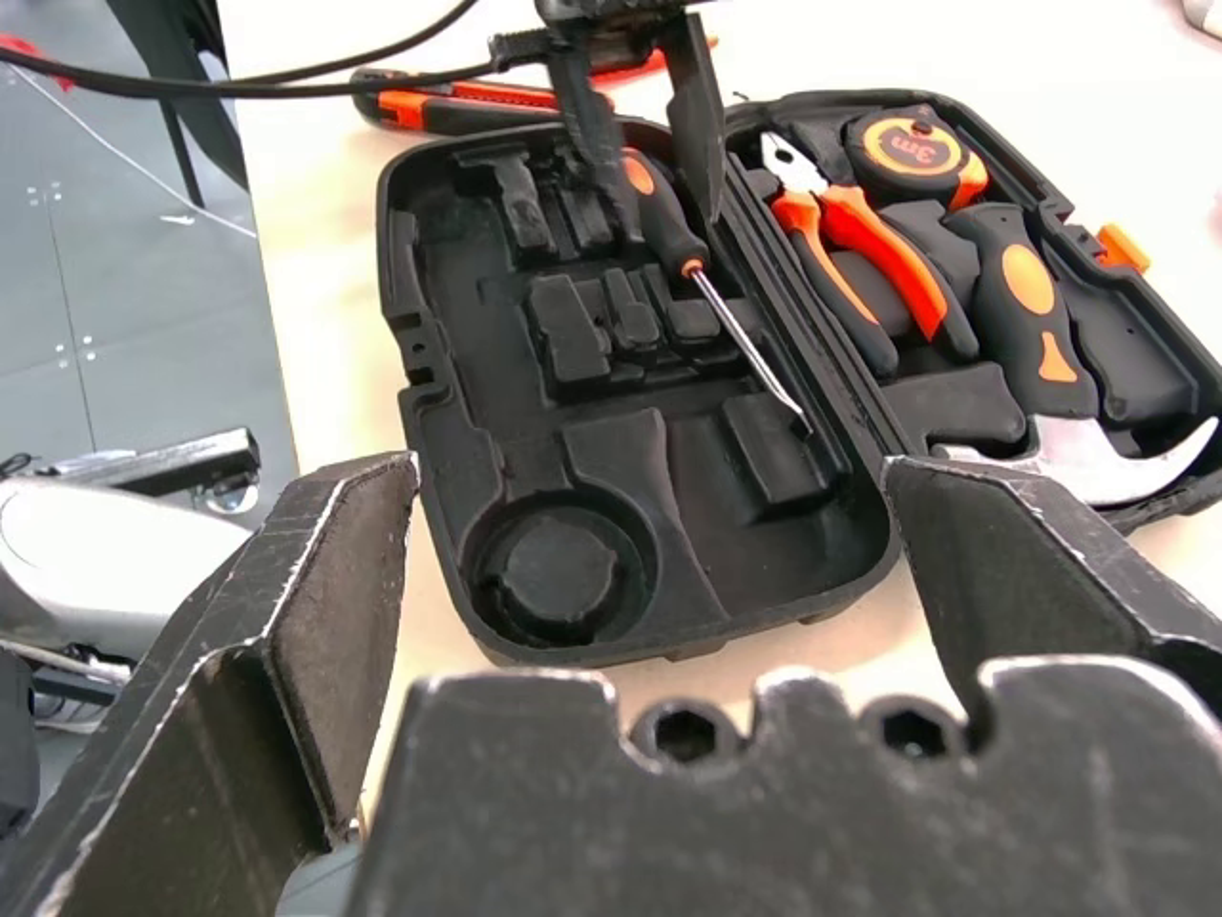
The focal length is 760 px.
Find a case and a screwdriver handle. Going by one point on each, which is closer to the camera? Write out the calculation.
Case: at (631, 505), depth ~ 23.7 cm
Screwdriver handle: at (1020, 314), depth ~ 28.4 cm
Comparison: 23.7 < 28.4
Closer to the camera: case
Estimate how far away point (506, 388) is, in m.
0.281
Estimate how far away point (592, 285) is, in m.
0.301
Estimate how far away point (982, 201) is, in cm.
33.2
